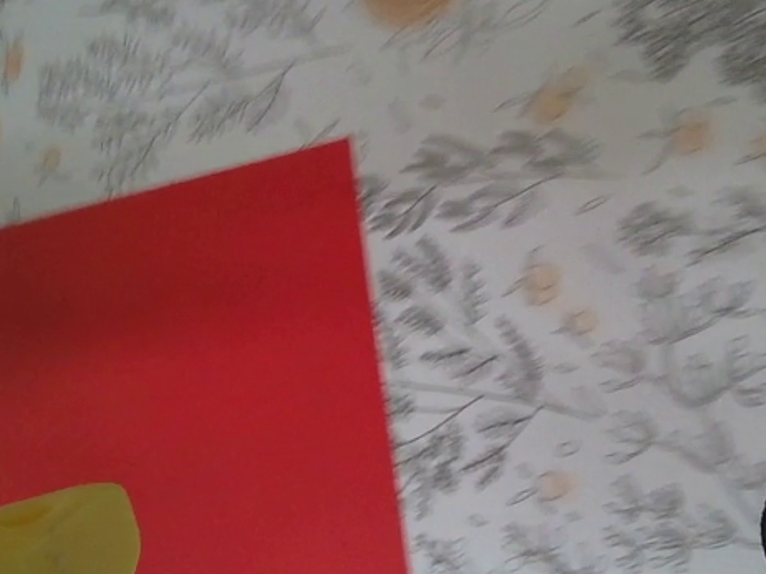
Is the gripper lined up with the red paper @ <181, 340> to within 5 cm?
No
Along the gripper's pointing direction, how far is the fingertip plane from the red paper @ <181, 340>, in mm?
153 mm.
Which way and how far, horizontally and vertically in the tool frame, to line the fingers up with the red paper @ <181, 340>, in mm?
Left by 106 mm; down by 67 mm.
